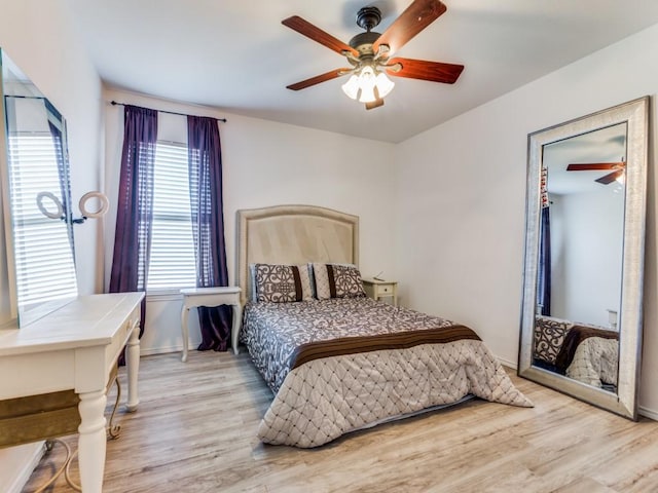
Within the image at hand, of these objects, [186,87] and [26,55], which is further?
[186,87]

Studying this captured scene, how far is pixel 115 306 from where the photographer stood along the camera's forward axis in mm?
1674

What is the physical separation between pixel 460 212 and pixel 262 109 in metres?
2.56

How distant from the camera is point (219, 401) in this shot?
238 cm

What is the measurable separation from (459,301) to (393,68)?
2.63 m

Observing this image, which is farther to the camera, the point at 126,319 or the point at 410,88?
the point at 410,88

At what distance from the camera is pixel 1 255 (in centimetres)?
122

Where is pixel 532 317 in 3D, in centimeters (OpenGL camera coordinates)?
(181, -64, -282)

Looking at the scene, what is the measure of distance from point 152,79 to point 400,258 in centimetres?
364

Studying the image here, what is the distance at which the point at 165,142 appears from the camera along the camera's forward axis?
11.3 ft

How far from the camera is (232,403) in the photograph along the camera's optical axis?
2352 millimetres

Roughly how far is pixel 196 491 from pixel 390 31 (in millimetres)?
2559

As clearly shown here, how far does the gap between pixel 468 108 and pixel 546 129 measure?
3.09 feet

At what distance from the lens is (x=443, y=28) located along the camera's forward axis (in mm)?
2184

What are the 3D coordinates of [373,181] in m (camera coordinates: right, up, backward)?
(0.66, 0.96, -4.64)

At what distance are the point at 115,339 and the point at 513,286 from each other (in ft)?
10.5

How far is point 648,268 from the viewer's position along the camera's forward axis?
2.21 meters

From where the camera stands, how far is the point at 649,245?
2.19m

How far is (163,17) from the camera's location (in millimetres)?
2162

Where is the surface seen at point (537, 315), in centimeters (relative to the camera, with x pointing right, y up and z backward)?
(184, -61, -279)

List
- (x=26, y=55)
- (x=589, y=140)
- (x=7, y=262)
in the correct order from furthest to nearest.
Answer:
(x=589, y=140)
(x=26, y=55)
(x=7, y=262)

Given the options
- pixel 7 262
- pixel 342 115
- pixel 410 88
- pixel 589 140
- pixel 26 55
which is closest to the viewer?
pixel 7 262

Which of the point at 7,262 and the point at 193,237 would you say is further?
the point at 193,237
